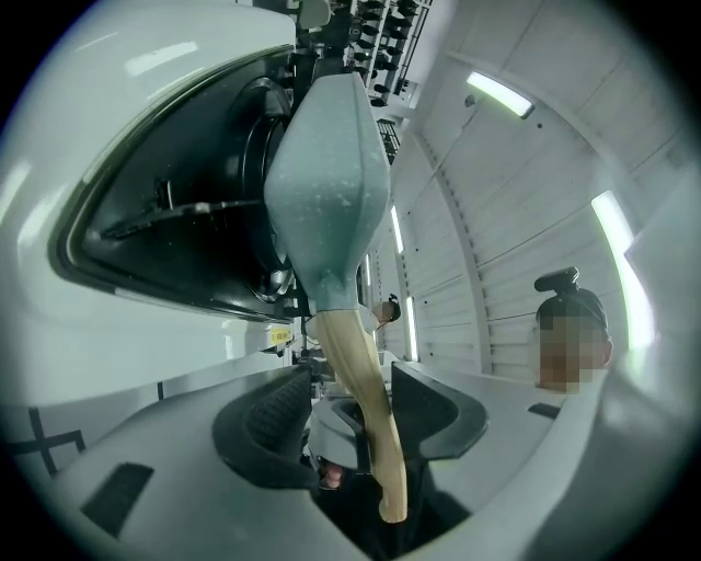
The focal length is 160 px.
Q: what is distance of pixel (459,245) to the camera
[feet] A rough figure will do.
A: Around 7 ft.
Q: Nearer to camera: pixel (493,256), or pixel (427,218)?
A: The nearer one is pixel (493,256).
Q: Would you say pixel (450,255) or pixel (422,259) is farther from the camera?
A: Probably pixel (422,259).
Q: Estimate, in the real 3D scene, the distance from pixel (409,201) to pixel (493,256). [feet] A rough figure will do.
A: I get 8 ft.
